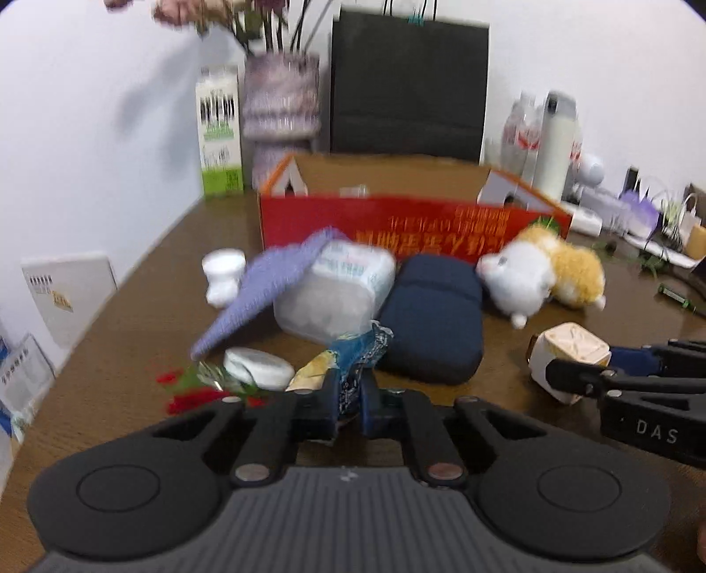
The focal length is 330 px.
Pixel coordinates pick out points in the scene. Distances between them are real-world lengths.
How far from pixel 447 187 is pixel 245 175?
35.9cm

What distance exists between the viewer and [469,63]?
0.416 m

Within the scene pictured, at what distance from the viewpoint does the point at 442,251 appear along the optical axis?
12.38 inches

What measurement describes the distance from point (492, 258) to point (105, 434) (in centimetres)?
30.8

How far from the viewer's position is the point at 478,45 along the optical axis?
39.5 cm

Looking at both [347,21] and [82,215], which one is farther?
[82,215]

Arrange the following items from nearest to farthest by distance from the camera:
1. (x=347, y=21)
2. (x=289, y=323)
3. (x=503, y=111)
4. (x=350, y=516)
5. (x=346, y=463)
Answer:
(x=350, y=516) < (x=346, y=463) < (x=289, y=323) < (x=347, y=21) < (x=503, y=111)

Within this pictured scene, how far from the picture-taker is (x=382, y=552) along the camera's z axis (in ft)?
0.129

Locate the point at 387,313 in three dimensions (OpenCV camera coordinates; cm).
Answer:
(2.4, 1.1, 21.3)

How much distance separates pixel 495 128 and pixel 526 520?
0.726 meters

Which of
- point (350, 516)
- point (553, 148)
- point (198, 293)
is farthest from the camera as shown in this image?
point (553, 148)

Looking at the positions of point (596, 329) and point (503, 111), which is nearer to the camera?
point (596, 329)

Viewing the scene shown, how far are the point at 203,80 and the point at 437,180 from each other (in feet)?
1.411

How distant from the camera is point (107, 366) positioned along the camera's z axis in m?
0.192

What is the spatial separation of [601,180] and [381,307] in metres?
0.724

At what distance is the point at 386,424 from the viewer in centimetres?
9.4

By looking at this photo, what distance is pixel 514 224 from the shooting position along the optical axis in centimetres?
29.7

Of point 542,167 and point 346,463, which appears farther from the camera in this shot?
point 542,167

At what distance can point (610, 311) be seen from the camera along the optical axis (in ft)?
0.881

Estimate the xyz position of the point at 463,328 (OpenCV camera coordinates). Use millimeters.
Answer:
(72, 21, 203)

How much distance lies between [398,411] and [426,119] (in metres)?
0.513

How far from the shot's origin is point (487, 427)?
75 millimetres

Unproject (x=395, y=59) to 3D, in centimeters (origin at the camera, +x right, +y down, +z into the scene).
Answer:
(7.2, -37.9, 42.5)
